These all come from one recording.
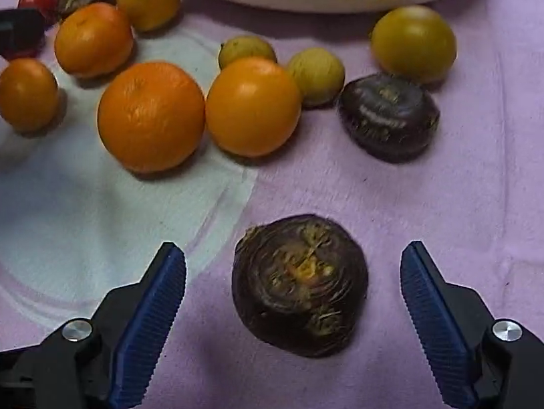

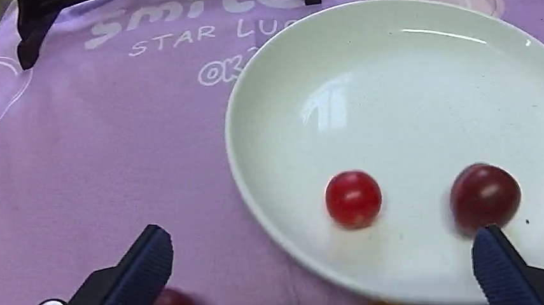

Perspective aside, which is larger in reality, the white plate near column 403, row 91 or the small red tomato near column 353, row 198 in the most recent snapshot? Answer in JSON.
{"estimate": "white plate"}
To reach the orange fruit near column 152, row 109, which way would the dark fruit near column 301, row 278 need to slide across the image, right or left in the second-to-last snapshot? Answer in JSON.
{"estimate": "left"}
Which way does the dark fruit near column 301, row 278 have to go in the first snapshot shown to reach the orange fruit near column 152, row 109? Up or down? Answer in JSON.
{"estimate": "up"}
